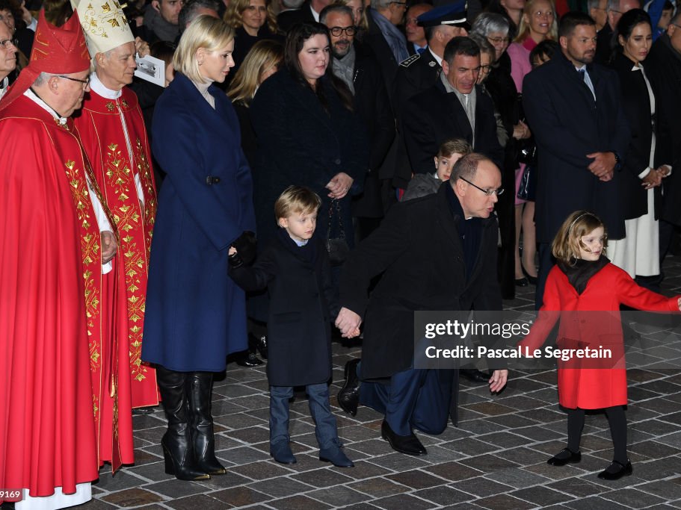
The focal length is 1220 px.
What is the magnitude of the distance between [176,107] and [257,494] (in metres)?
1.95

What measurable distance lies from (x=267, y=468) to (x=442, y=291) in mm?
1385

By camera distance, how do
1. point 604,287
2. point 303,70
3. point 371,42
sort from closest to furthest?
point 604,287 → point 303,70 → point 371,42

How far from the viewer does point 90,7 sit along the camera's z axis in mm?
6241

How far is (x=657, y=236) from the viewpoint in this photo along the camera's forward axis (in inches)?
382

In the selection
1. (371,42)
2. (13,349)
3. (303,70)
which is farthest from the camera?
(371,42)

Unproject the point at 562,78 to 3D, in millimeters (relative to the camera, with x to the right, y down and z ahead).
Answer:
(1611, -1280, 8830)

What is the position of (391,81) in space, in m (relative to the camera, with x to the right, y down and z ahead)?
(0.41, -1.41, 9.84)

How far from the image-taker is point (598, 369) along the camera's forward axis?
6.31 metres

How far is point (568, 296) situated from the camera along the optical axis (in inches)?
257

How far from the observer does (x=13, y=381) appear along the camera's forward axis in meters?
5.48

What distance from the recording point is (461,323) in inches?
271

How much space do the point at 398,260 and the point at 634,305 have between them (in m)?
1.30

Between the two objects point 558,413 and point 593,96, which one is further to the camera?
point 593,96

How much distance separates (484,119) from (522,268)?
269 cm

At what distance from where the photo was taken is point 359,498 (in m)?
5.96

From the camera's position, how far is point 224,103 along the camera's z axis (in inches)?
245

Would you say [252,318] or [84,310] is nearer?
[84,310]

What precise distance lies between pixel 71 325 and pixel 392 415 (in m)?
1.98

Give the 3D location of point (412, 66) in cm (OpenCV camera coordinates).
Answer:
(54, -142, 914)

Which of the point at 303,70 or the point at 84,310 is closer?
the point at 84,310

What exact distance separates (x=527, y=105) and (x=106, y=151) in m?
3.60

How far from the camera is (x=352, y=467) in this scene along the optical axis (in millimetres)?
6395
